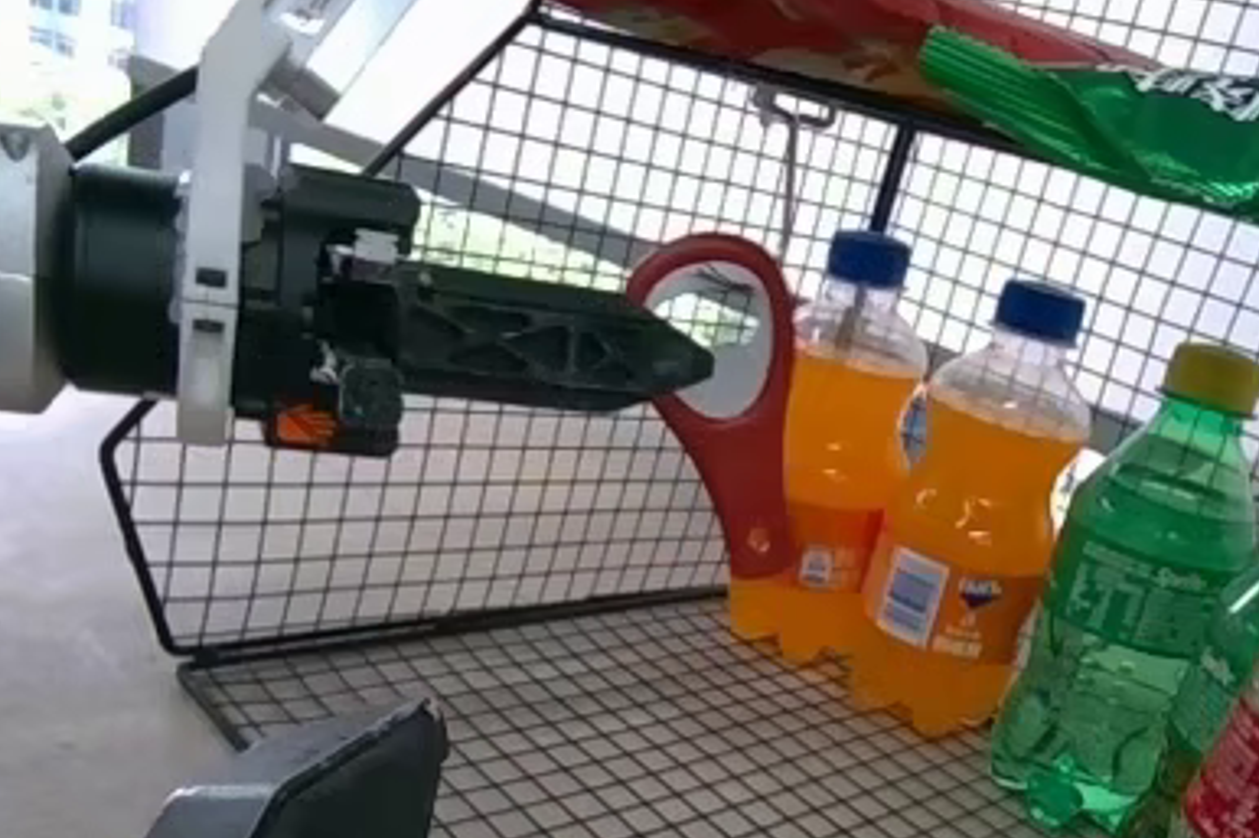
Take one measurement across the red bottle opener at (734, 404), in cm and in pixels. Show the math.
True span: about 3.3 cm
Edge pixels: (668, 422), (788, 391)
Span in pixels = sqrt((788 - 668)^2 + (422 - 391)^2) = 124 px
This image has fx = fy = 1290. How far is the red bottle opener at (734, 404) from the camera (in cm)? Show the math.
Distance from the camera = focal length * true span / span in pixels = 1290 * 3.3 / 124 = 34.3 cm
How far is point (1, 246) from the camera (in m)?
0.248
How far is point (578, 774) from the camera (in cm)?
37.0
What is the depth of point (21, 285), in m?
0.250
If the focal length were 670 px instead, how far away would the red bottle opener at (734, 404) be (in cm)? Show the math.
Distance from the camera = focal length * true span / span in pixels = 670 * 3.3 / 124 = 17.8 cm
